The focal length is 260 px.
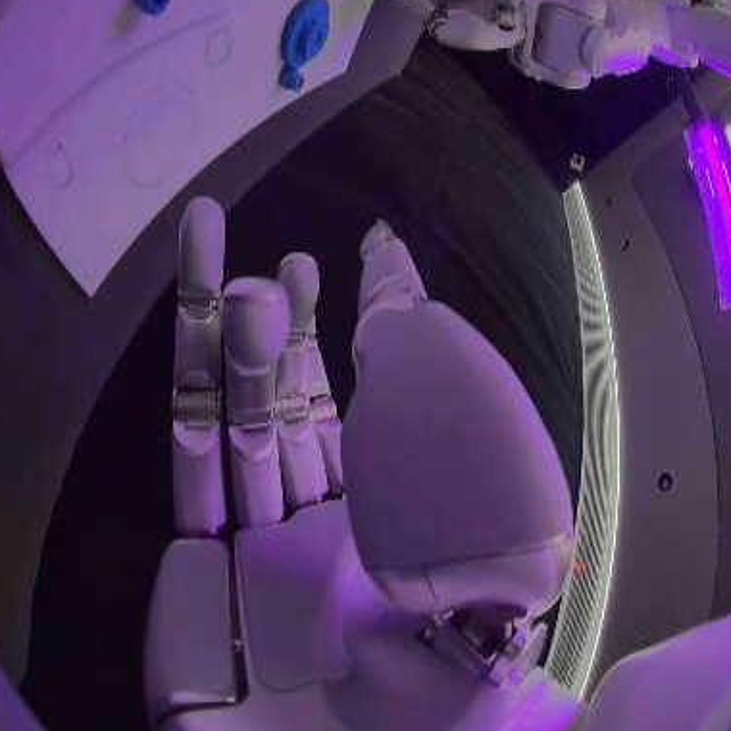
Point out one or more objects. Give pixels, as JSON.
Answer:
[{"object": "board", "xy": [126, 99]}]

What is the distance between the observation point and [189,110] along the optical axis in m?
0.12

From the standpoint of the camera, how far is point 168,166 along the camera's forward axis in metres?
0.13

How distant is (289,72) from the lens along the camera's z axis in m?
0.17

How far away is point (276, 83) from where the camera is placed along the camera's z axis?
18.2 centimetres

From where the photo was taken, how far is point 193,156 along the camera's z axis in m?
0.15

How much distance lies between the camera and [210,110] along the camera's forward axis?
13.7cm

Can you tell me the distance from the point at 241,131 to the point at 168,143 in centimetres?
8.9

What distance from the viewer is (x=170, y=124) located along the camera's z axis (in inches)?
4.40

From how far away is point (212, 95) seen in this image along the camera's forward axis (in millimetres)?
128

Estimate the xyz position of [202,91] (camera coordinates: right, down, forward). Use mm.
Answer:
(-114, -151, 118)

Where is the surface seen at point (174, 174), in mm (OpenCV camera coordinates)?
(-147, -115, 144)
